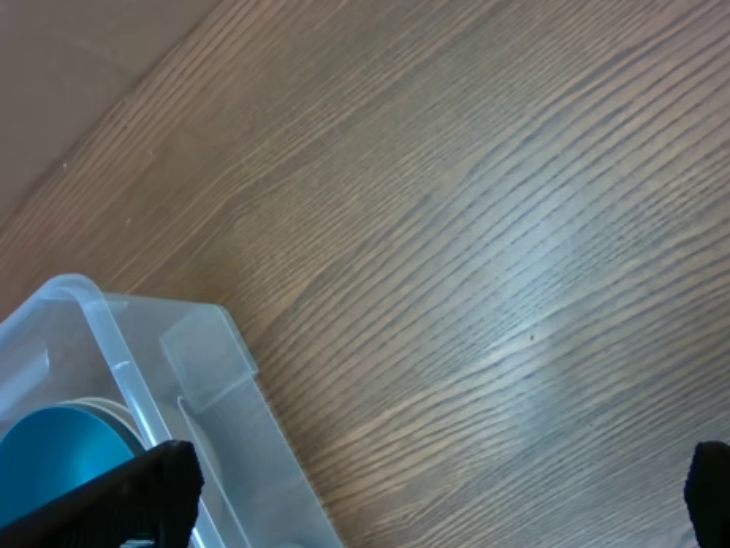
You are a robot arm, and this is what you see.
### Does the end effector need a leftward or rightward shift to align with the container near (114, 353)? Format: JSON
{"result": "left"}

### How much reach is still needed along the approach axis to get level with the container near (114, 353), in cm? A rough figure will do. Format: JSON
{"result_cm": 18}

